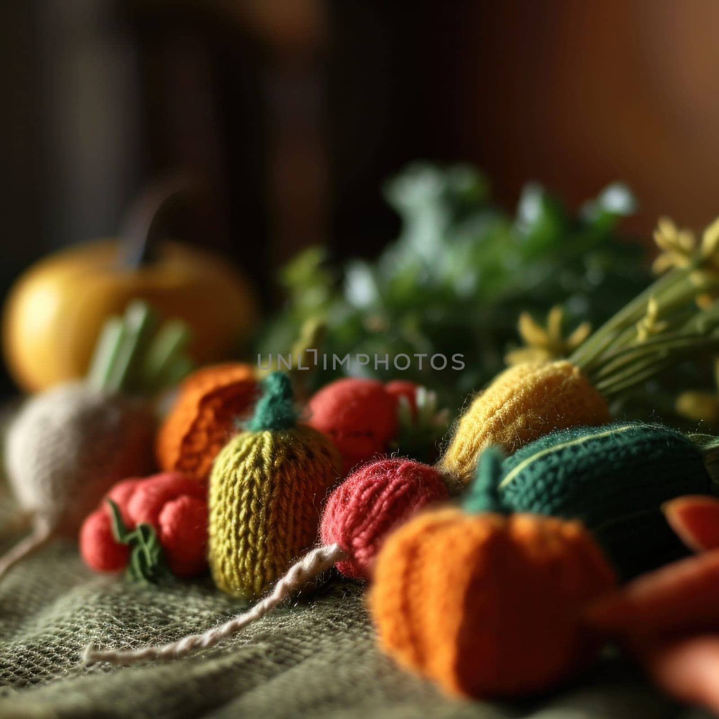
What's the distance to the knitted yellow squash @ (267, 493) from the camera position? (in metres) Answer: 0.343 m
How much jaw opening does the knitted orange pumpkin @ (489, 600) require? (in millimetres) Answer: 57 mm
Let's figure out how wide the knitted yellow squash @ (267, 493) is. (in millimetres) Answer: 33 mm
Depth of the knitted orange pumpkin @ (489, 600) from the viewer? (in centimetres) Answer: 27.3 cm
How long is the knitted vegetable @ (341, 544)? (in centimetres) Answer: 11.2 cm
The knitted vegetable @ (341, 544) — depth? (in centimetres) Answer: 32.9 cm
